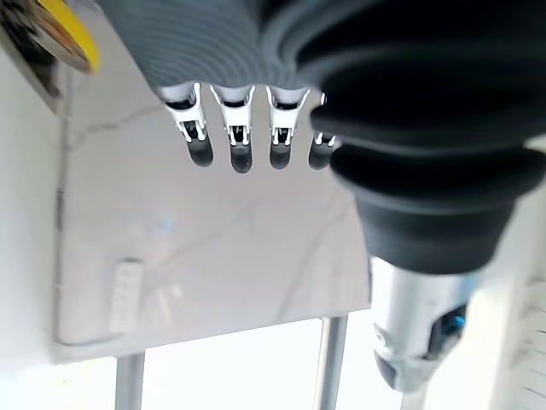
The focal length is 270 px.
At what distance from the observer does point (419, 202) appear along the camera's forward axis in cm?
5.3

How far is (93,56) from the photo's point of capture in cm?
43.4

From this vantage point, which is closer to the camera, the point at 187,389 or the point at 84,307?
the point at 84,307

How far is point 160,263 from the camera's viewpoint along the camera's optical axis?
83.9 centimetres

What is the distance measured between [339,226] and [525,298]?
154.5 cm

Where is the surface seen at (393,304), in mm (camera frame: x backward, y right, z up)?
(-68, 30, -22)

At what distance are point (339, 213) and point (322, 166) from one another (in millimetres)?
1017

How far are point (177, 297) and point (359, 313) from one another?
0.822 metres

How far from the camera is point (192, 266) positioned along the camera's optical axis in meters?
0.887

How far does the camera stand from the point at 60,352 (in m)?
0.726

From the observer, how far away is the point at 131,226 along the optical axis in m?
0.791

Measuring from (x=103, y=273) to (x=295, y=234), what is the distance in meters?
0.651

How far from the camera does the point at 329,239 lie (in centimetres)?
113.0

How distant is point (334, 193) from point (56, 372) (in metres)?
1.081

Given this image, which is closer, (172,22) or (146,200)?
(172,22)

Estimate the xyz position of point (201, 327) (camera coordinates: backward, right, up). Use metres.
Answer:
(-0.920, -0.264, -0.373)

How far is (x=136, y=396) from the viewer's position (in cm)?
120.0

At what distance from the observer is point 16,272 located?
43.4 centimetres

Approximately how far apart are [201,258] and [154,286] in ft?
0.537

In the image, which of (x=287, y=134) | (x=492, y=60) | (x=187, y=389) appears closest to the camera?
(x=492, y=60)

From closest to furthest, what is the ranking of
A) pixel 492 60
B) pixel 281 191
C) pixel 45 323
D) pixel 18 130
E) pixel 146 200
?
pixel 492 60, pixel 18 130, pixel 45 323, pixel 146 200, pixel 281 191

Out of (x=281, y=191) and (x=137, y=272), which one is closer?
(x=137, y=272)

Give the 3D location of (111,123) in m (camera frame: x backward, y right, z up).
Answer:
(-0.748, -0.468, 0.271)
